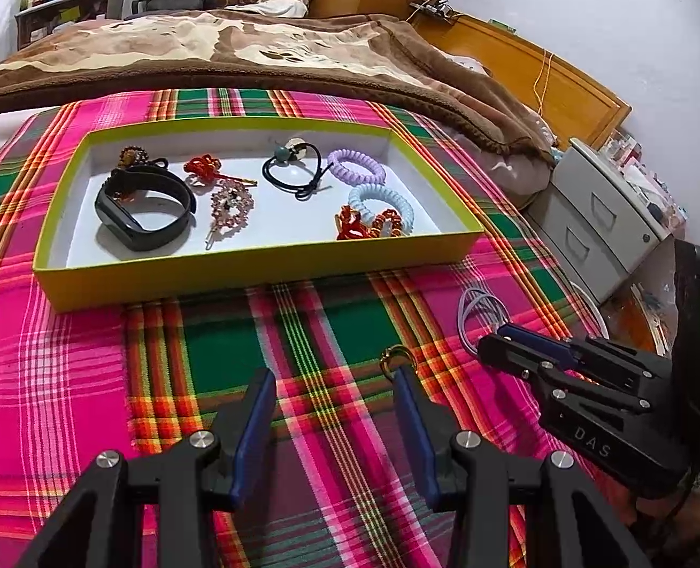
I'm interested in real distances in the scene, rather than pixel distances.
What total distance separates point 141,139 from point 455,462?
0.279 metres

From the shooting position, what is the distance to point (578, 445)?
10.4 centimetres

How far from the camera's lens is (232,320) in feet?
0.516

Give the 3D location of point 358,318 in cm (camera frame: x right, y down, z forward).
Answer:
(0.5, 1.9, 18.3)

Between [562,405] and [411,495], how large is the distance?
0.261ft

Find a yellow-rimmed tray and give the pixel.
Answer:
(252, 271)

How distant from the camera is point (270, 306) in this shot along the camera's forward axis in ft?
0.557

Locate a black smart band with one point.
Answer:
[141, 208]

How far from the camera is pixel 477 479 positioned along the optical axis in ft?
0.204

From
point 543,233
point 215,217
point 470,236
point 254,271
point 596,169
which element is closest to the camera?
point 254,271

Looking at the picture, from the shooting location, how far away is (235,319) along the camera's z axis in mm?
158

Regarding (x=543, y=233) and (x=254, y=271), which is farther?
(x=543, y=233)

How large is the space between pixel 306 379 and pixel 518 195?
90.8cm

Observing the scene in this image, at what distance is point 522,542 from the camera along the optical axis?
4.59 inches

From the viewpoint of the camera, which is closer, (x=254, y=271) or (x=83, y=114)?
(x=254, y=271)

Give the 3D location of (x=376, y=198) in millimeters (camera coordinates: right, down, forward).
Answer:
(22, -69, 261)

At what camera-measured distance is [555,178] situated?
823 millimetres

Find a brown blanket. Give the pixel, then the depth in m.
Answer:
[240,52], 0.715 m

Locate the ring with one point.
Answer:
[393, 353]

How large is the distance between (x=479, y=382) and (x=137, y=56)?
893 millimetres

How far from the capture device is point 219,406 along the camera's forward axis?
0.421ft
